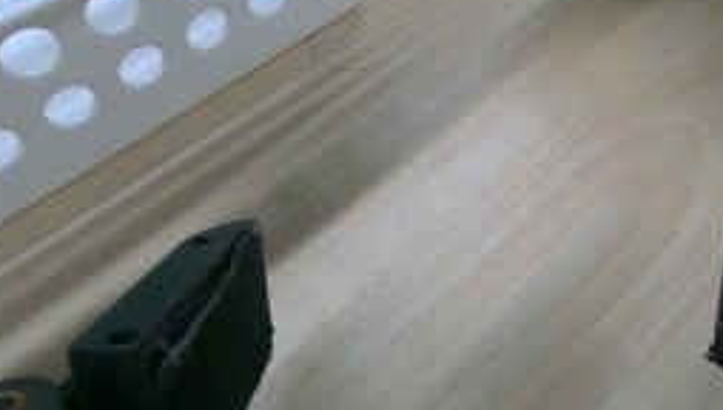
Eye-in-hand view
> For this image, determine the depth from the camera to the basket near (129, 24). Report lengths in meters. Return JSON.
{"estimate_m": 0.118}
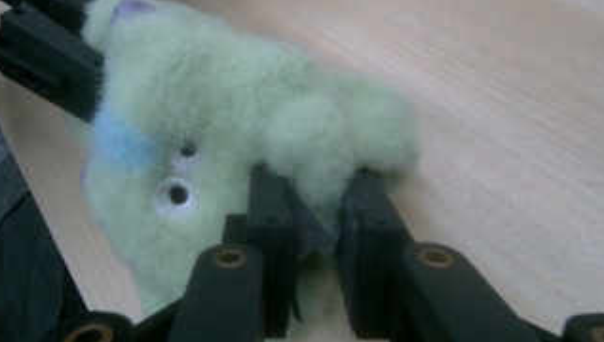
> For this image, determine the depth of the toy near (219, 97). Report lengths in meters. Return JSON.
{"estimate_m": 0.090}
